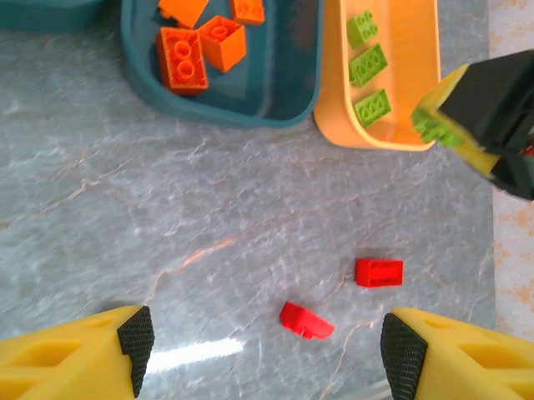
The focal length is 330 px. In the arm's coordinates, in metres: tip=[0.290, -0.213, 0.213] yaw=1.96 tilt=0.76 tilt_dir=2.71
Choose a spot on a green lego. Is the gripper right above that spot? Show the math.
Green lego: at (362, 28)
Going straight down, the gripper lands at: (125, 254)
Error right in the picture ≈ 0.257 m
Error up in the picture ≈ 0.247 m
Picture right, in the arm's axes = (cos(yaw), sin(yaw)) = (cos(1.96), sin(1.96)) = (-0.379, 0.925)
Picture up, in the arm's axes = (-sin(yaw), cos(yaw)) = (-0.925, -0.379)
Move = error right × picture right + error up × picture up = 0.257 × (-0.379, 0.925) + 0.247 × (-0.925, -0.379) = (-0.326, 0.144) m
New position = tip + move = (0.290, -0.213) + (-0.326, 0.144) = (-0.036, -0.069) m
Length of the move = √((-0.326)² + 0.144²) = 0.356 m
Lined up (within 0.02 m)? 0.356 ≥ 0.02, so no
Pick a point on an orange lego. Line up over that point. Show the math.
Orange lego: at (182, 67)
Going straight down, the gripper lands at: (125, 254)
Error right in the picture ≈ 0.041 m
Error up in the picture ≈ 0.154 m
Picture right, in the arm's axes = (cos(yaw), sin(yaw)) = (cos(1.96), sin(1.96)) = (-0.379, 0.925)
Picture up, in the arm's axes = (-sin(yaw), cos(yaw)) = (-0.925, -0.379)
Move = error right × picture right + error up × picture up = 0.041 × (-0.379, 0.925) + 0.154 × (-0.925, -0.379) = (-0.158, -0.020) m
New position = tip + move = (0.290, -0.213) + (-0.158, -0.020) = (0.132, -0.233) m
Length of the move = √((-0.158)² + (-0.020)²) = 0.159 m
Lined up to begin with (within 0.02 m)? 0.159 ≥ 0.02, so no
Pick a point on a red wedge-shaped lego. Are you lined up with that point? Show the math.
Red wedge-shaped lego: at (297, 318)
Going straight down, the gripper lands at: (125, 254)
Error right in the picture ≈ 0.151 m
Error up in the picture ≈ -0.072 m
Picture right, in the arm's axes = (cos(yaw), sin(yaw)) = (cos(1.96), sin(1.96)) = (-0.379, 0.925)
Picture up, in the arm's axes = (-sin(yaw), cos(yaw)) = (-0.925, -0.379)
Move = error right × picture right + error up × picture up = 0.151 × (-0.379, 0.925) + (-0.072) × (-0.925, -0.379) = (0.009, 0.167) m
New position = tip + move = (0.290, -0.213) + (0.009, 0.167) = (0.299, -0.046) m
Length of the move = √(0.009² + 0.167²) = 0.167 m
Lined up (within 0.02 m)? 0.167 ≥ 0.02, so no
